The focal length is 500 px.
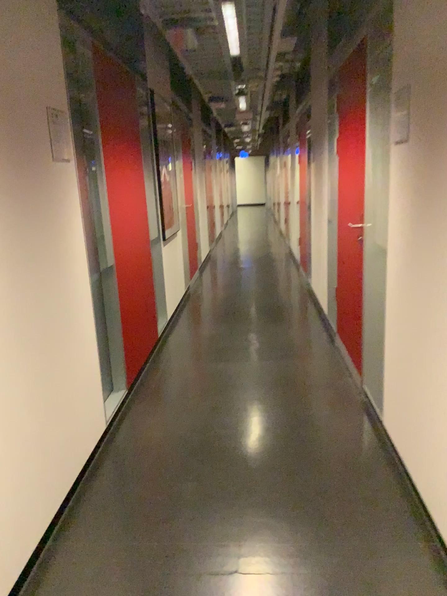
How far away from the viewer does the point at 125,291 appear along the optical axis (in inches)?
130

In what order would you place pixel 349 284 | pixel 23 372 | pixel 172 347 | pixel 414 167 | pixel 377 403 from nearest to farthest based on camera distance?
pixel 23 372
pixel 414 167
pixel 377 403
pixel 349 284
pixel 172 347

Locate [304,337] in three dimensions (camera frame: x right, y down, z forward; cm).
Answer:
(71, 40, 427)

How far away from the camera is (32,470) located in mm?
1822

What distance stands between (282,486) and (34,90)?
1981 mm

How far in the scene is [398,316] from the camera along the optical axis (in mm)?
2176

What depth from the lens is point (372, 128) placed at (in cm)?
255

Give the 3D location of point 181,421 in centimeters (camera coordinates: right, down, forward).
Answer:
(-24, 76, 291)

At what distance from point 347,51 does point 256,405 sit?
7.35ft

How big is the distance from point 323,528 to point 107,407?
4.56 feet

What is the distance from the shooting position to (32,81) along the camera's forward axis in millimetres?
1943

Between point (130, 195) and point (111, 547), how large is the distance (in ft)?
7.43

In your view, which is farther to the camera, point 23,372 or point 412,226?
point 412,226

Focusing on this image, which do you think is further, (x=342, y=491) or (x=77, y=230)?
(x=77, y=230)

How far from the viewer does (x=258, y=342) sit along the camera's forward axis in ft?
13.8

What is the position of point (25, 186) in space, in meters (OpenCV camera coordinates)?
(-0.74, -0.39, 1.85)

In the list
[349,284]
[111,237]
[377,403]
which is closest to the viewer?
[377,403]

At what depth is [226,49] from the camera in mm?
3486

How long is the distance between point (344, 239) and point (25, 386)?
2.45m

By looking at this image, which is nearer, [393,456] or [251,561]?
[251,561]

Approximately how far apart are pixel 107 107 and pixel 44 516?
238 cm

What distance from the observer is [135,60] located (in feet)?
11.6

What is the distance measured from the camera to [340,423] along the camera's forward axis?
9.16ft
